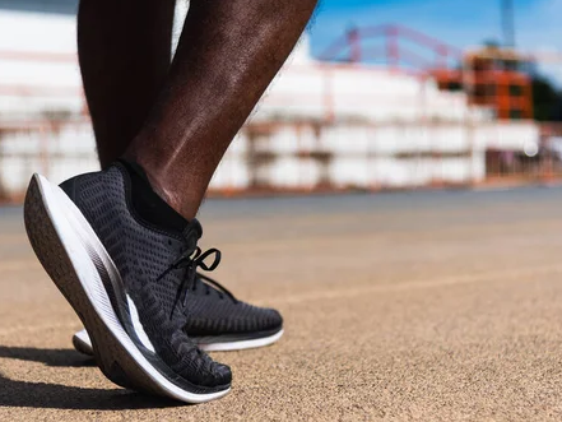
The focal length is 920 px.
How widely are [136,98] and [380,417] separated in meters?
0.65

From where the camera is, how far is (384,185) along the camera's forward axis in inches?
498

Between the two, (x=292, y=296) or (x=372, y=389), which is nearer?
(x=372, y=389)

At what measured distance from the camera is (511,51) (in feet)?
49.0

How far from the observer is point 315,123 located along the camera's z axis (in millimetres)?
12105

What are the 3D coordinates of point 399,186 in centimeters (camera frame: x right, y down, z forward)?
(162, -33, 1258)

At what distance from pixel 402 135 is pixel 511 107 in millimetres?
3232

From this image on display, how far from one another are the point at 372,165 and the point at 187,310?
452 inches

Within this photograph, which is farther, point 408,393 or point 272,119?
point 272,119

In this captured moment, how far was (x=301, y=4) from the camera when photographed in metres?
1.06

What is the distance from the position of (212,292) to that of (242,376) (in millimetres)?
223

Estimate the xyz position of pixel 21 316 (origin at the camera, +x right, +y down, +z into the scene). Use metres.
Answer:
(-0.51, 0.21, 1.78)

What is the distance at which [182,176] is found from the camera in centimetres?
102

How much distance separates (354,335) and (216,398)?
48 centimetres

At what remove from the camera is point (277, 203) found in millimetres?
8268

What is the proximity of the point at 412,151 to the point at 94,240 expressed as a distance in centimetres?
1213

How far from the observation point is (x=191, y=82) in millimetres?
1024

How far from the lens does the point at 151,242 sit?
1003 mm

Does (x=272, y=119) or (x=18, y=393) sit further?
(x=272, y=119)

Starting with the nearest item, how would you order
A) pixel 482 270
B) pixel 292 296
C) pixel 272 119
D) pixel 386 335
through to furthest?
pixel 386 335 < pixel 292 296 < pixel 482 270 < pixel 272 119

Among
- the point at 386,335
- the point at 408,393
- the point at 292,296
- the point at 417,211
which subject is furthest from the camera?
the point at 417,211

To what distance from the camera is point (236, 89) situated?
3.39ft

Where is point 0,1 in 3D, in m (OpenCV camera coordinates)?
(-4.48, -3.34, 14.51)
